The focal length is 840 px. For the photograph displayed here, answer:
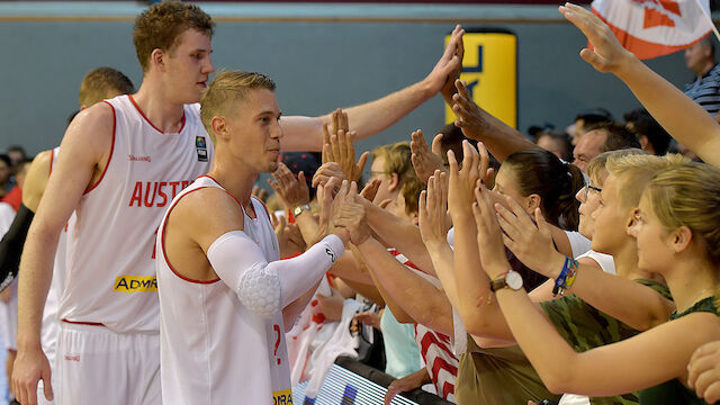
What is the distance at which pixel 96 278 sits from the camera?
3629 millimetres

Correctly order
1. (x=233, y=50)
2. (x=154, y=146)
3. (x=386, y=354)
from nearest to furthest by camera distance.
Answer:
(x=154, y=146)
(x=386, y=354)
(x=233, y=50)

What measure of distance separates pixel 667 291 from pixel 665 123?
0.63 metres

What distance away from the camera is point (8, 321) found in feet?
22.3

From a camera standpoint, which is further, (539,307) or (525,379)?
(525,379)

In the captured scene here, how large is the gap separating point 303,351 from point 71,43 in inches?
340

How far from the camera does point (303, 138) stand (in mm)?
4051

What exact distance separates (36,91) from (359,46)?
4.86 metres

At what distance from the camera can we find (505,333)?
2.58 meters

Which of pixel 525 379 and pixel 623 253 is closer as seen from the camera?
pixel 623 253

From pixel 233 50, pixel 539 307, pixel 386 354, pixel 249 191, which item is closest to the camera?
pixel 539 307

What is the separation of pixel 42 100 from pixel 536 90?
7423mm

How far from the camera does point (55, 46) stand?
1241cm

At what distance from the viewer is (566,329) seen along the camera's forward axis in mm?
2557

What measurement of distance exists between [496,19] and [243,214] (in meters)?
10.1

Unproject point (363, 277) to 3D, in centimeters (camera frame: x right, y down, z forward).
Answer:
(2, 37, 416)

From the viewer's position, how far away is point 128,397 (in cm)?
358

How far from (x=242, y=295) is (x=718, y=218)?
1.42 meters

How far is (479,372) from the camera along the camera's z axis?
3289 mm

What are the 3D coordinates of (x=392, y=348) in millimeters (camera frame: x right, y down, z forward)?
(178, 809, 4668)

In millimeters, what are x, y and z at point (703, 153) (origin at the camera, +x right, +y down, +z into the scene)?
(1161, -165, 2840)

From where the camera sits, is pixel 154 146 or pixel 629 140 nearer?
pixel 154 146

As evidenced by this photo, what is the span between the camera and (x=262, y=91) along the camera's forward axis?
3084 mm
